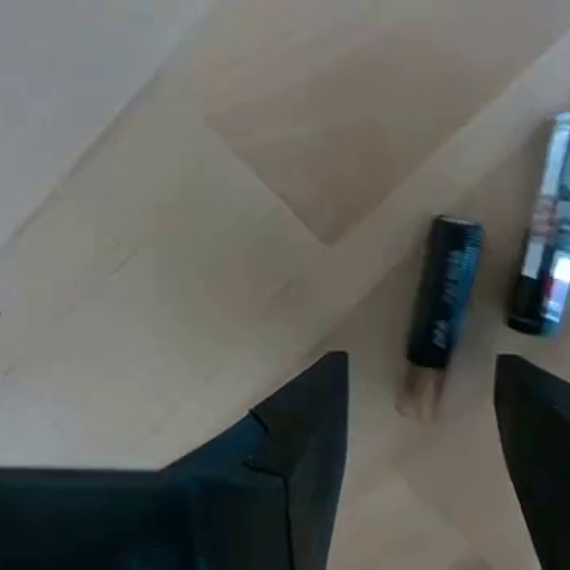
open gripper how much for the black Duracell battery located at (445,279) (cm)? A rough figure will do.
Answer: 1cm or so.
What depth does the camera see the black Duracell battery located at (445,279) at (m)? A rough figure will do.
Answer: About 0.10m from the camera.
